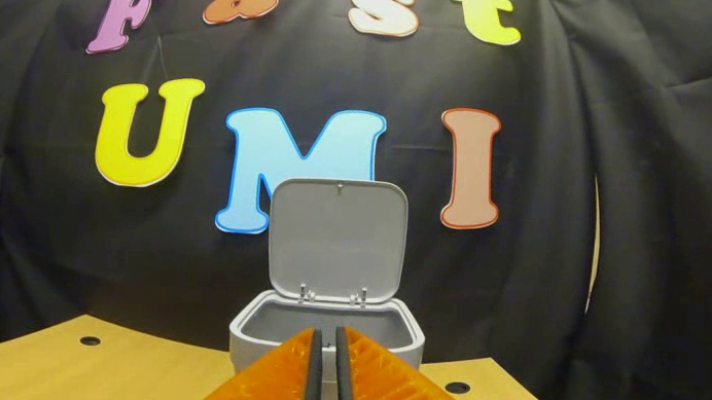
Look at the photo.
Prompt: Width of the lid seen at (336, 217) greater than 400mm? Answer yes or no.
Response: no

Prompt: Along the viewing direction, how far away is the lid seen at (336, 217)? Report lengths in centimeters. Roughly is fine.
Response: 44cm

